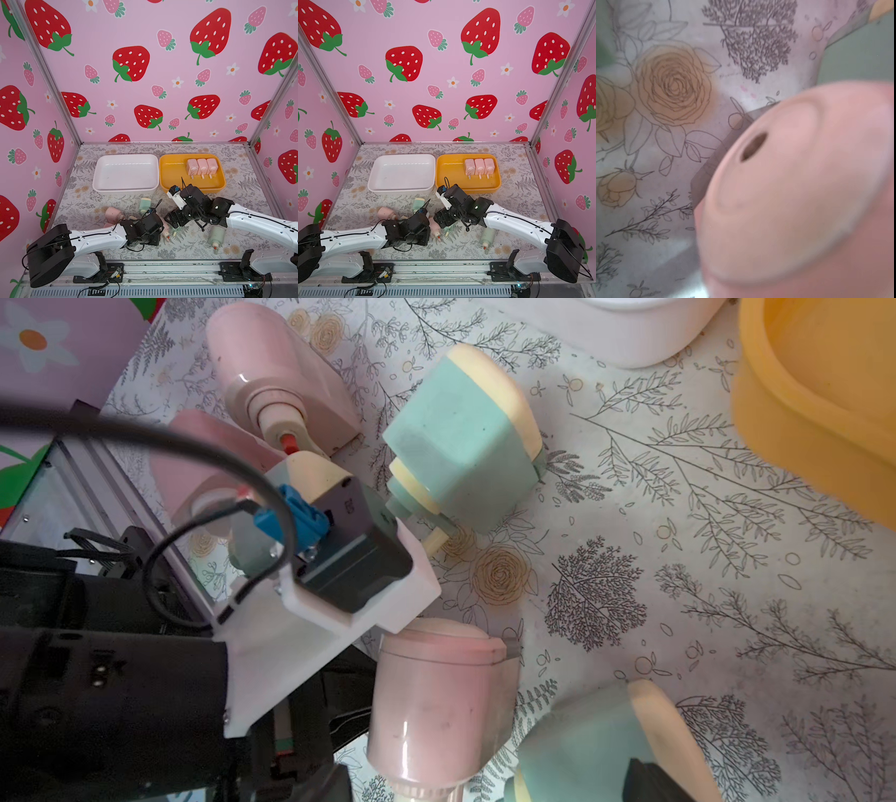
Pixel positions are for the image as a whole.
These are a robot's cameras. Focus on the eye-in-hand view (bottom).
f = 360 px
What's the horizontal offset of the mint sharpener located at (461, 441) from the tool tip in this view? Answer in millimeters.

It comes to 12 mm to the left.

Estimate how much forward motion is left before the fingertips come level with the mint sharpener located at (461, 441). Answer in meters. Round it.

Approx. 0.12 m.

